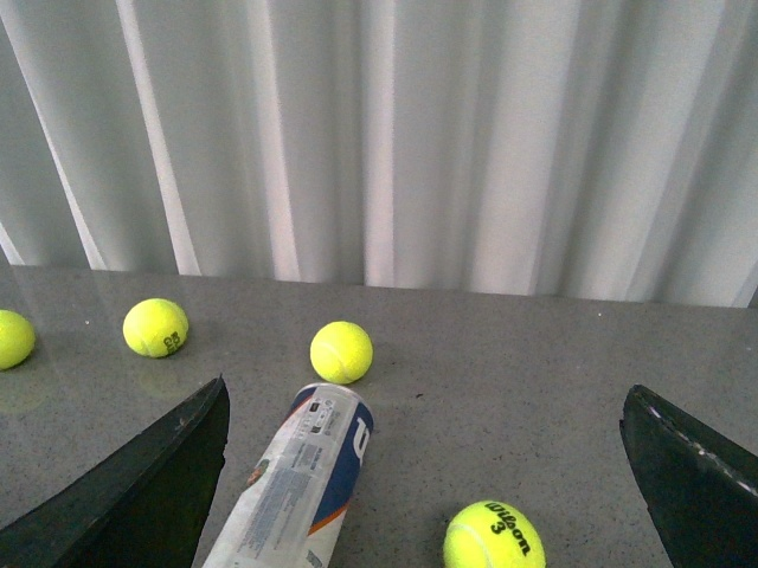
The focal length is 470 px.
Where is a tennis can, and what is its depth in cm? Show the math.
Pixel: (302, 479)
Opposite edges: (255, 467), (345, 514)
Size in pixels = sqrt((345 - 255)^2 + (514 - 467)^2) = 102 px
True size ≈ 7.2 cm
Depth = focal length * true size / size in pixels = 470 * 7.2 / 102 = 33.2 cm
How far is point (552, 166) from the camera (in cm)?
59.9
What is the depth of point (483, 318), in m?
0.648
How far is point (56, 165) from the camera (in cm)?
68.0
